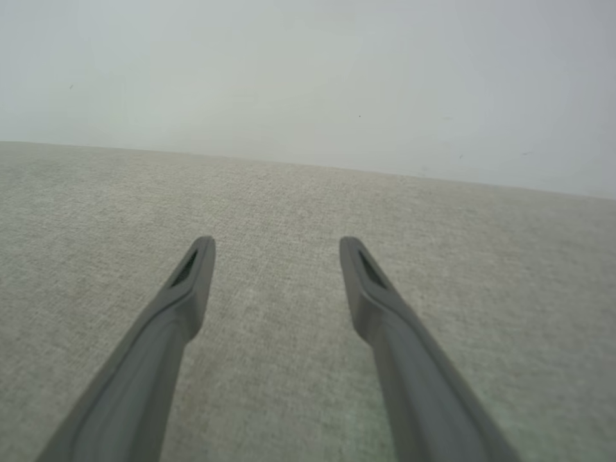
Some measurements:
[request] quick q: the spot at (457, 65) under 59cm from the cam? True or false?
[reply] true
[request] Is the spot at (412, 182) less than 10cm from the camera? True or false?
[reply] false
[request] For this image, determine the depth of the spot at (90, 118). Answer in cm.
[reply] 51.9cm
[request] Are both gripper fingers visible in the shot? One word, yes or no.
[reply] Yes
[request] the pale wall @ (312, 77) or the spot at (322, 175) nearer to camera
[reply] the spot at (322, 175)
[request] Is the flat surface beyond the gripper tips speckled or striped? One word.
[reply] Speckled
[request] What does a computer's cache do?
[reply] It keeps frequently used data close at hand so it can be accessed faster.
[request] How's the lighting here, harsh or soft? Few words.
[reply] Soft and diffuse, rather dim
